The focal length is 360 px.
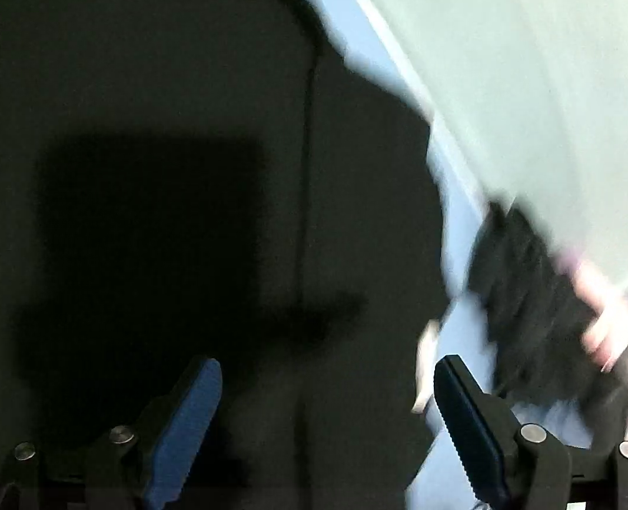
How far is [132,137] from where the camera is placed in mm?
129

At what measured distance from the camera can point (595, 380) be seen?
38.6cm

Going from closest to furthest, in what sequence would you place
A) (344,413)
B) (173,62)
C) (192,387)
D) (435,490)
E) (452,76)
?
(192,387), (173,62), (344,413), (435,490), (452,76)

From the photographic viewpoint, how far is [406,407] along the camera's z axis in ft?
0.83

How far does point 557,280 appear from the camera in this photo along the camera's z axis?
36.5 cm

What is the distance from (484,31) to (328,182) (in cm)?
29.8

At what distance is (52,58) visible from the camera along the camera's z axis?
0.322 ft

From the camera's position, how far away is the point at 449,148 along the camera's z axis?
442mm

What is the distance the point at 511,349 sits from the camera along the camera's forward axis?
380mm

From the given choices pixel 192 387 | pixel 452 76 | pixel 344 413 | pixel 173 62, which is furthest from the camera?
pixel 452 76

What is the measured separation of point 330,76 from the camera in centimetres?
24.2

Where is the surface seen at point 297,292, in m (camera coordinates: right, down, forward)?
(-0.009, 0.020, 0.187)

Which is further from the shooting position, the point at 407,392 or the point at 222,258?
the point at 407,392

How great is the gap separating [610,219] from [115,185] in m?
0.66

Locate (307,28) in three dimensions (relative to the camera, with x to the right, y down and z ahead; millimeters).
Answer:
(-6, -170, 233)

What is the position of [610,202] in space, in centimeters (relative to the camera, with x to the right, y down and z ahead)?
(47.2, -8.8, 42.8)

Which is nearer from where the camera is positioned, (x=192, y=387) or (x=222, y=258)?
(x=192, y=387)

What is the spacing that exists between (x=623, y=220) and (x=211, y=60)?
644 mm

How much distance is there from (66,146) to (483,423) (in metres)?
0.16

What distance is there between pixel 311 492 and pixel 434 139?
0.40 meters

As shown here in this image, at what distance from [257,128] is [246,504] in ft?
0.64

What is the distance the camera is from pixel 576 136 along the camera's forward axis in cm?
37.3

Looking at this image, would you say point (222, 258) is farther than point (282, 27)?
No
